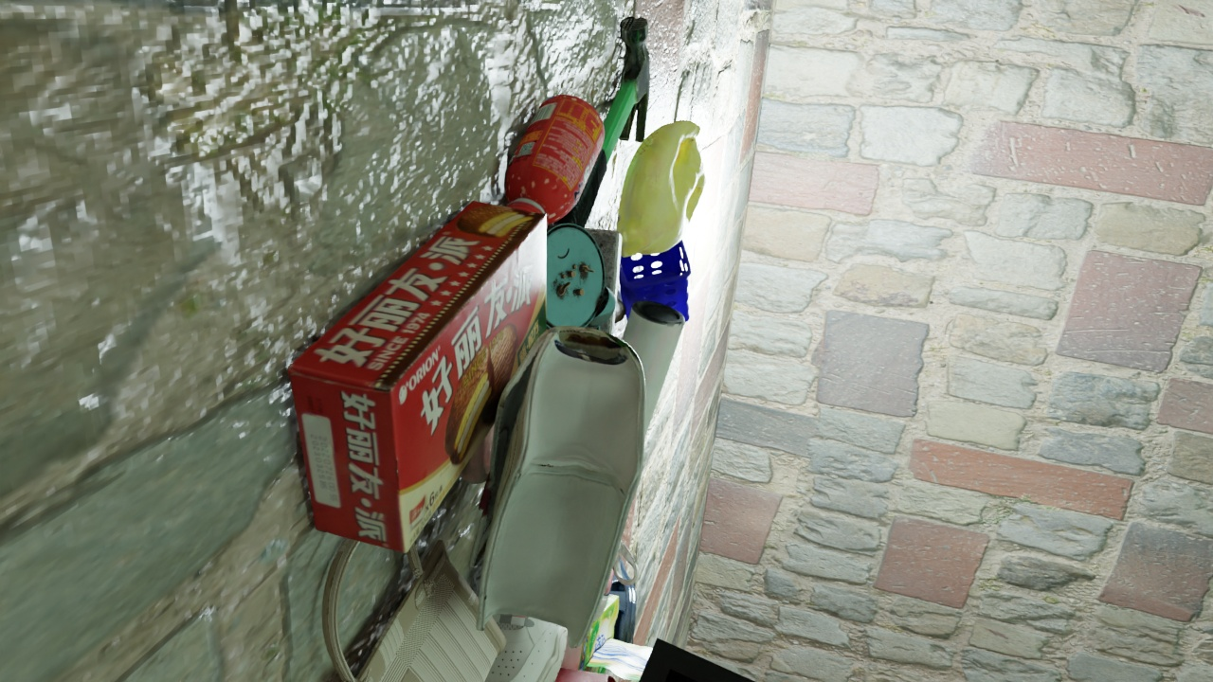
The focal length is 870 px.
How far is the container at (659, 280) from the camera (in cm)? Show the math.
Edges: (680, 241), (680, 314)
True span ≈ 9.1 cm
Span in pixels = 314 - 241 = 73 px
Depth = focal length * true span / span in pixels = 870 * 9.1 / 73 = 108.5 cm
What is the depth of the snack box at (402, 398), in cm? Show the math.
Edges: (506, 206), (315, 529)
True span ≈ 23.5 cm
Span in pixels = sqrt((506 - 315)^2 + (529 - 206)^2) = 375 px
Depth = focal length * true span / span in pixels = 870 * 23.5 / 375 = 54.5 cm
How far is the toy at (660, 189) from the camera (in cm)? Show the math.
Edges: (675, 121), (648, 254)
True span ≈ 15.0 cm
Span in pixels = sqrt((675 - 648)^2 + (254 - 121)^2) = 136 px
Depth = focal length * true span / span in pixels = 870 * 15.0 / 136 = 96.0 cm
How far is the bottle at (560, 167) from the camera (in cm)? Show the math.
Edges: (580, 98), (532, 207)
True span ≈ 9.3 cm
Span in pixels = sqrt((580 - 532)^2 + (207 - 98)^2) = 119 px
Depth = focal length * true span / span in pixels = 870 * 9.3 / 119 = 68.0 cm
